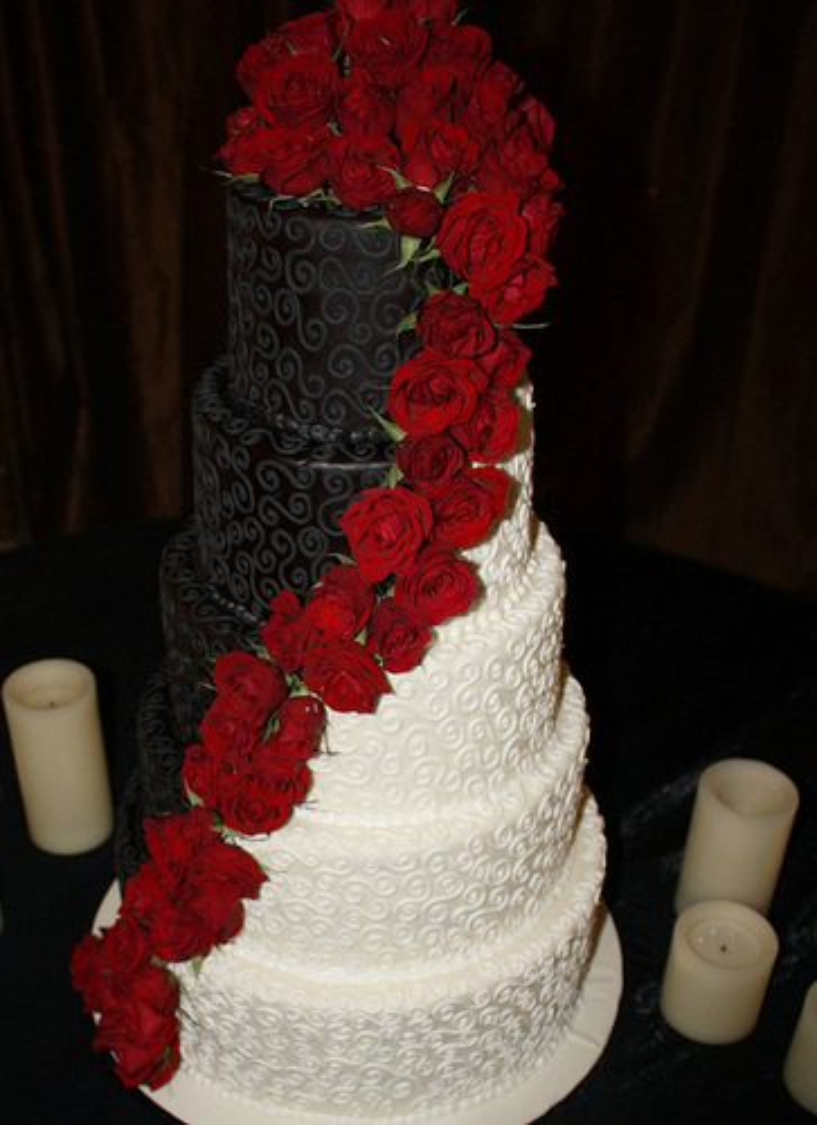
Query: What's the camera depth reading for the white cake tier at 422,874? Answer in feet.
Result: 4.7
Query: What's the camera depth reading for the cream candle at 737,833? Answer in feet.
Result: 5.5
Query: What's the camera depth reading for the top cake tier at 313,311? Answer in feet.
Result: 4.4
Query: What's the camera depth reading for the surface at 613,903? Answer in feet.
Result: 5.7
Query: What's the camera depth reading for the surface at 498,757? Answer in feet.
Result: 4.7
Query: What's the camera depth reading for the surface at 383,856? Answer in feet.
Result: 4.6
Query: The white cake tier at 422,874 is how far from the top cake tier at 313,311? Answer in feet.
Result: 1.3
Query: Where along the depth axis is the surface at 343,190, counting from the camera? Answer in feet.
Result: 4.3
